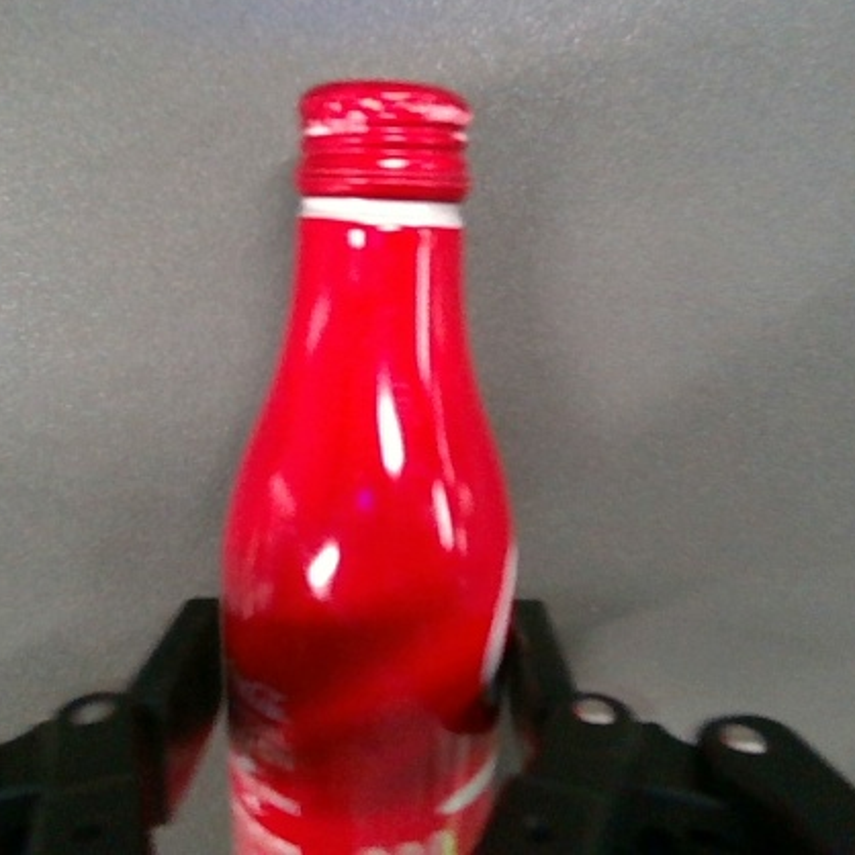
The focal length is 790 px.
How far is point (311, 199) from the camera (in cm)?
12.5
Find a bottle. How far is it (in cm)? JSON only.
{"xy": [367, 538], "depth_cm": 11.9}
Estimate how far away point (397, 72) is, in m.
0.15
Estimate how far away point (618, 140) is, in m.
0.15
